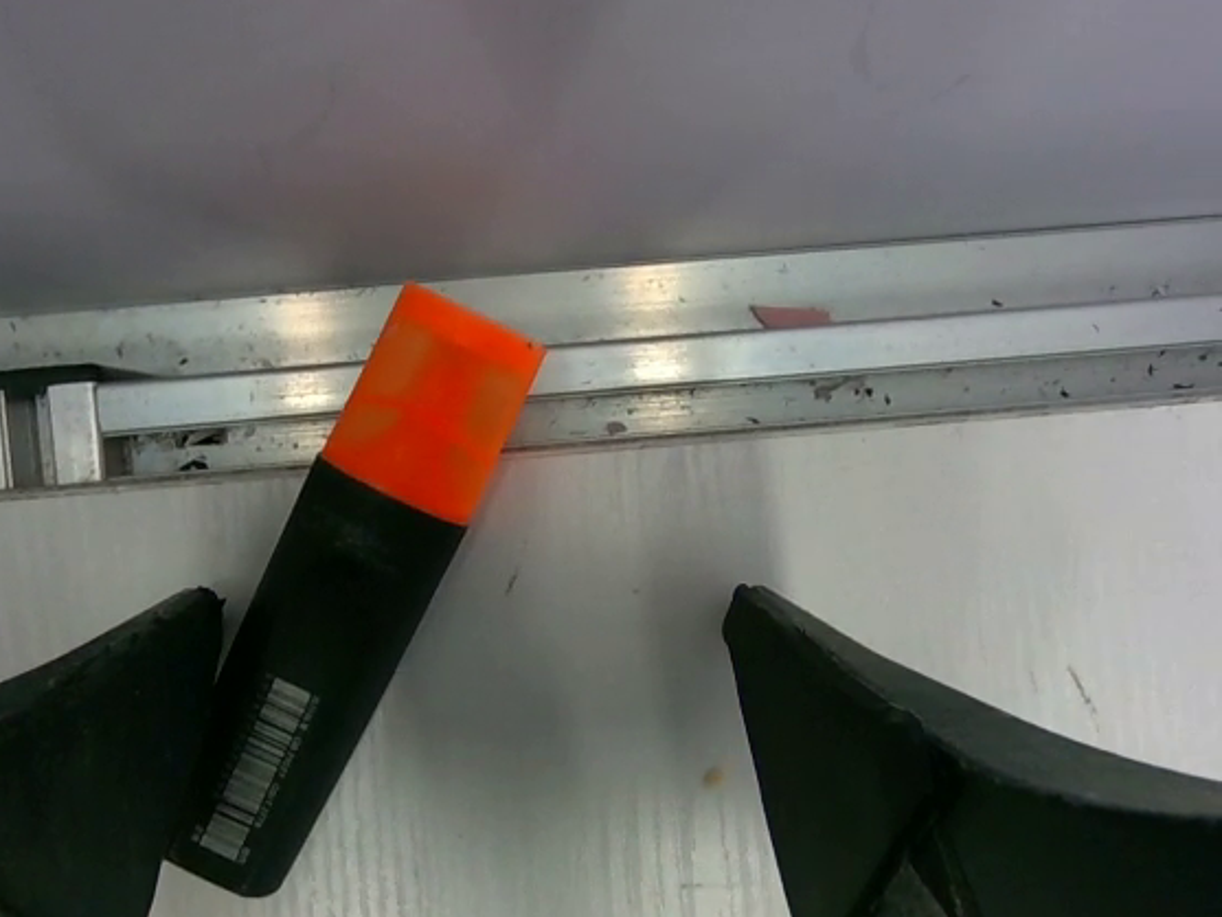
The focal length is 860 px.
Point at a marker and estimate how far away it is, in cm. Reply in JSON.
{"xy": [395, 483], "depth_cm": 13.6}
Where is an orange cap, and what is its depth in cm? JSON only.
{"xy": [435, 404], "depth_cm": 13.7}
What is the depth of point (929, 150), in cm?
13.5
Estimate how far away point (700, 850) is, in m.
0.153
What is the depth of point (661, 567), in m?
0.152
